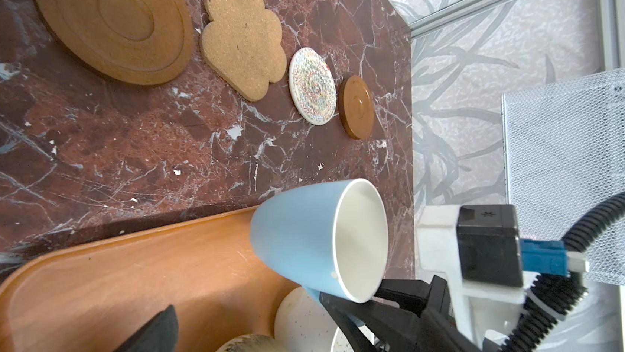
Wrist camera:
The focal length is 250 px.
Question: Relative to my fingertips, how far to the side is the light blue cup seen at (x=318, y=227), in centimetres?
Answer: Right by 1.7 centimeters

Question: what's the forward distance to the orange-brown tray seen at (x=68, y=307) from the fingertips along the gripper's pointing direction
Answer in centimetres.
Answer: 6.3 centimeters

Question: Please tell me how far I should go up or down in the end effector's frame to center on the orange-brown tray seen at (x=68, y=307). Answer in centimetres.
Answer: Down by 6.8 centimeters

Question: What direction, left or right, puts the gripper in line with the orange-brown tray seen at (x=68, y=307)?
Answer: Left

